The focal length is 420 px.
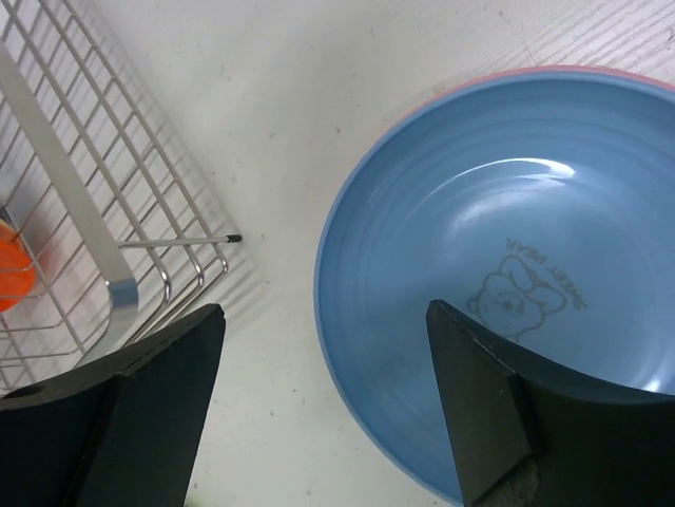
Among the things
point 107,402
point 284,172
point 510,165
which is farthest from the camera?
point 284,172

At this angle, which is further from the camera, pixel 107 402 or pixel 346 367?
pixel 346 367

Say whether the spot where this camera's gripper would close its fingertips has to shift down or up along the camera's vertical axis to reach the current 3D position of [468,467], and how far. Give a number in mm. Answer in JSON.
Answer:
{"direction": "down", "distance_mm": 34}

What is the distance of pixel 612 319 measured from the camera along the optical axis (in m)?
0.173

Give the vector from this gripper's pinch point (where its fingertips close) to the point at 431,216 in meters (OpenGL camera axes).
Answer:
(0.049, 0.039, -0.051)

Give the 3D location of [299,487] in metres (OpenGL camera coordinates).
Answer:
(-0.030, -0.169, -0.302)

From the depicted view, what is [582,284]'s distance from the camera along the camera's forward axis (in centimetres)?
17.6

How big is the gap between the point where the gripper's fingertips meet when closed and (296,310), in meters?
0.129

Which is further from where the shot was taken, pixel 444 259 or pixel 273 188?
pixel 273 188

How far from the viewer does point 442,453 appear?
21.0 cm

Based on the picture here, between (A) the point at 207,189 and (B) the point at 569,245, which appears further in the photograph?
(A) the point at 207,189

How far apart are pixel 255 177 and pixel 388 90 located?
10.3cm

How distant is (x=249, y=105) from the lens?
0.265 m

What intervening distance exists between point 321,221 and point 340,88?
0.077 m

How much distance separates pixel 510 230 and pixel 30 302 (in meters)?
0.480

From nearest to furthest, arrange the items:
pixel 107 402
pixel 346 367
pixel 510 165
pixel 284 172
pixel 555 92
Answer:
pixel 107 402 < pixel 555 92 < pixel 510 165 < pixel 346 367 < pixel 284 172

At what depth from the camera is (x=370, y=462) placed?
0.882ft

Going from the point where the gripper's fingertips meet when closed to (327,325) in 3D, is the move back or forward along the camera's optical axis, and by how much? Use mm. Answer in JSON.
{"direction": "forward", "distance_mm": 71}

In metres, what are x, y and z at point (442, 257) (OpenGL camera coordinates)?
(0.050, 0.000, -0.202)

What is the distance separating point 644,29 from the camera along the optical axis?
0.169 m

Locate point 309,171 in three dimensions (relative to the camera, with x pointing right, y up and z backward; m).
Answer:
(-0.018, 0.051, -0.253)

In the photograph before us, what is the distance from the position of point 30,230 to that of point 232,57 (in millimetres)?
294

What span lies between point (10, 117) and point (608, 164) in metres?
0.488

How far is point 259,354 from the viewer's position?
0.297 m

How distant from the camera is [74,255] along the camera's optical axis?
1.228 ft

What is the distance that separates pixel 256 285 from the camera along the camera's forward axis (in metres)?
0.288

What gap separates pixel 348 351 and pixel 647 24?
7.74 inches
